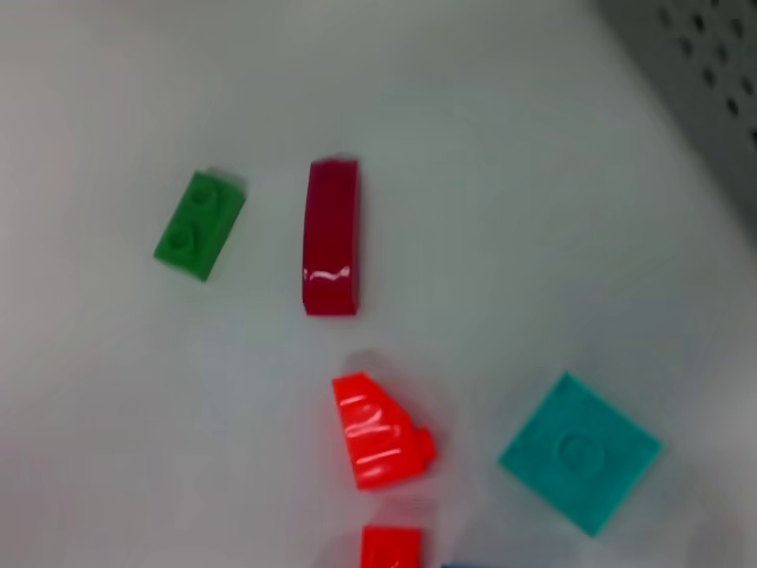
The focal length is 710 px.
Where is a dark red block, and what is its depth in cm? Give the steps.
Position in the image: (332, 237)
Edges: (330, 315), (332, 158)
Span in the image = √((332 - 330)² + (315 - 158)²) = 157 px
Actual span ≈ 5.0 cm
Depth = focal length · actual span / span in the image = 710 · 5.0 / 157 = 22.6 cm
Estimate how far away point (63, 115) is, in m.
0.253
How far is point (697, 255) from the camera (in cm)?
21.5
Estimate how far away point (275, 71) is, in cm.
24.8
